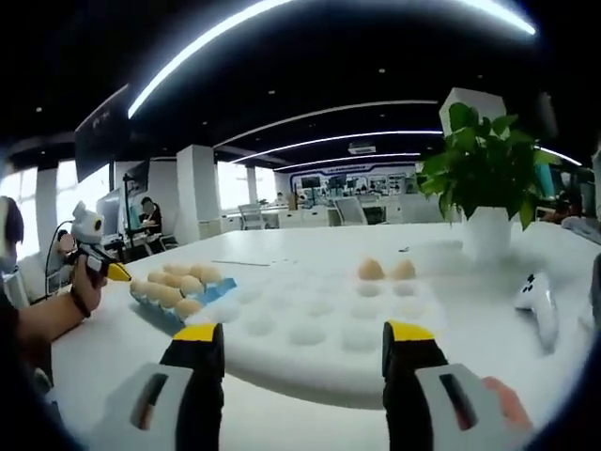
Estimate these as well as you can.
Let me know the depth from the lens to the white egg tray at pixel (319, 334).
Roughly 18.2 cm.

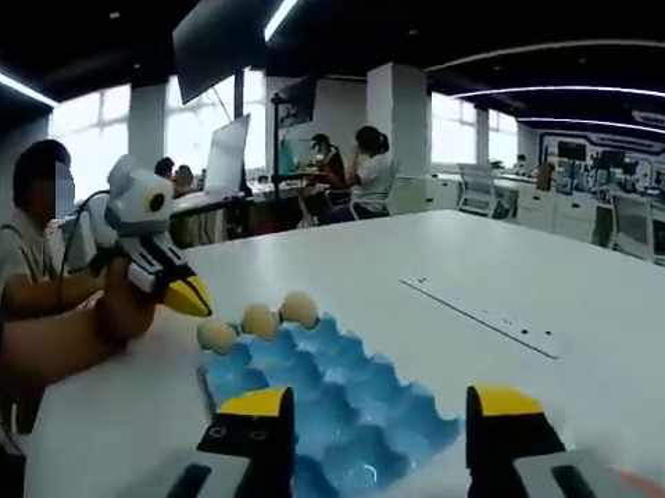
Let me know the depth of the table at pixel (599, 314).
Roughly 28.4 cm.

